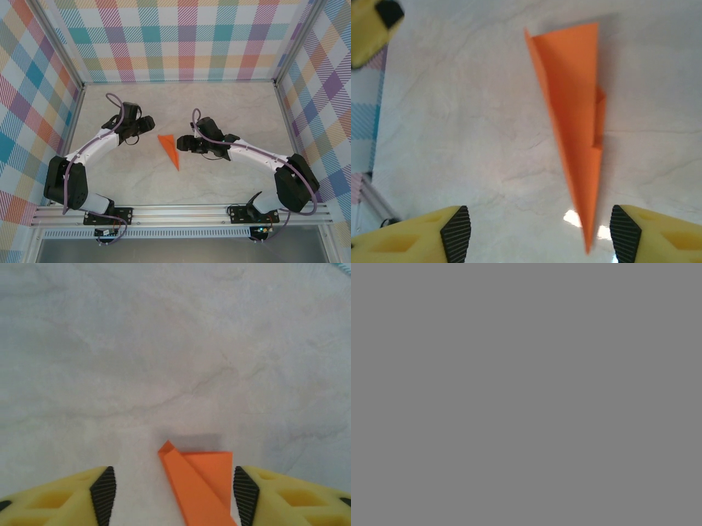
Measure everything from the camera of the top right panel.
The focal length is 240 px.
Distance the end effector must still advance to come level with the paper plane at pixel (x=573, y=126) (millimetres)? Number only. 116
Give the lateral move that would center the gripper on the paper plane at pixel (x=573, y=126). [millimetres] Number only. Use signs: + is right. 30
